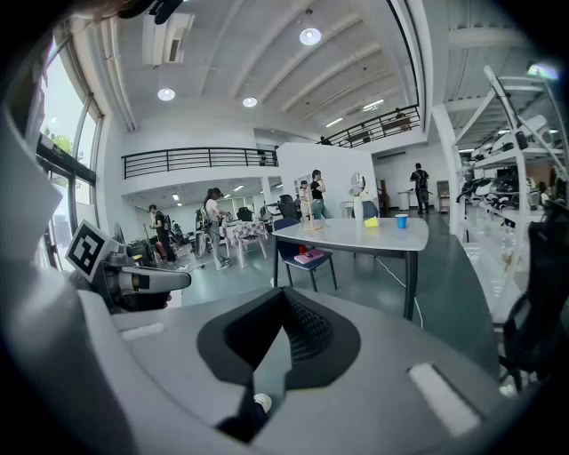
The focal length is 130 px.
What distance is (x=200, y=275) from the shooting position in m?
2.216

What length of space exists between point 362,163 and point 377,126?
2553 millimetres

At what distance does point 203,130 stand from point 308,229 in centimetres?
579.5

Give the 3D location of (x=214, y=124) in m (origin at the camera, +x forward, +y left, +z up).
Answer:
(4.371, 2.839, 3.919)

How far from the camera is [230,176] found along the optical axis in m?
4.773

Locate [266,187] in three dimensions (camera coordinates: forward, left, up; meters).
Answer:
(5.733, 0.820, 1.481)

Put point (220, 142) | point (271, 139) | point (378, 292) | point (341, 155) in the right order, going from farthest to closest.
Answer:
point (271, 139) → point (220, 142) → point (341, 155) → point (378, 292)

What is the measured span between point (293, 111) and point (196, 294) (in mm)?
8725

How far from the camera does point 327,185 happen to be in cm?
435.4

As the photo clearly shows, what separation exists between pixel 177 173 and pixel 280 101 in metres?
5.918

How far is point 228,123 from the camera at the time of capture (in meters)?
4.676

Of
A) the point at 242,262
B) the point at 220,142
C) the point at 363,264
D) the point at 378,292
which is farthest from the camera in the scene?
the point at 220,142

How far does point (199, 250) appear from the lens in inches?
98.35

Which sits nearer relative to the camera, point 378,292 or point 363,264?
point 378,292

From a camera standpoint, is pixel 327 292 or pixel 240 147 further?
pixel 240 147

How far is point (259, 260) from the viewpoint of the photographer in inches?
101.62

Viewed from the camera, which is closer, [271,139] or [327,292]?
[327,292]

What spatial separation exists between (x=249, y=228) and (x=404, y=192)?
5.645 meters

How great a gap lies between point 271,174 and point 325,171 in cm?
251.0

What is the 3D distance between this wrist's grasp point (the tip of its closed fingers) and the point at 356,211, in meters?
1.147

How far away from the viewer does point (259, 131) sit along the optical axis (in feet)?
19.358

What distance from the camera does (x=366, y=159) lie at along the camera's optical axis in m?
3.293

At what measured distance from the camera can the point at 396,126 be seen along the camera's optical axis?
333.2 cm

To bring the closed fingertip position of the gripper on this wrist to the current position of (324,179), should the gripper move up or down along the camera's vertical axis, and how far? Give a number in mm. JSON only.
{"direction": "up", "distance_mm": 1489}

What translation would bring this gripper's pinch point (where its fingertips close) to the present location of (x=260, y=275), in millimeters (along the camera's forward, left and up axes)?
(1878, 381, -773)

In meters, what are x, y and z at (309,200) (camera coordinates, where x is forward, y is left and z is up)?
(1.119, -0.209, 0.182)

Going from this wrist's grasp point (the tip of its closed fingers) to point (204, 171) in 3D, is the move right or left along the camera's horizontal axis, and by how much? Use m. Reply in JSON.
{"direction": "left", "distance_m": 2.853}
